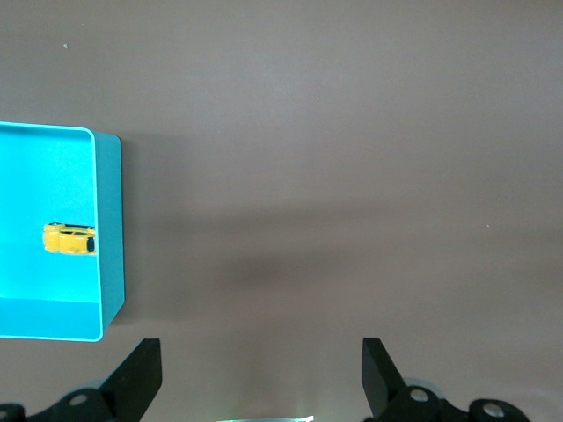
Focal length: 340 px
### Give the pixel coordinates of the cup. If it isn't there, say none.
none

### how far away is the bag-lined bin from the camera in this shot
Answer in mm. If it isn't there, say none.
none

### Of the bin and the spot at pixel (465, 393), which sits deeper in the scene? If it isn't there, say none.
Farther: the spot at pixel (465, 393)

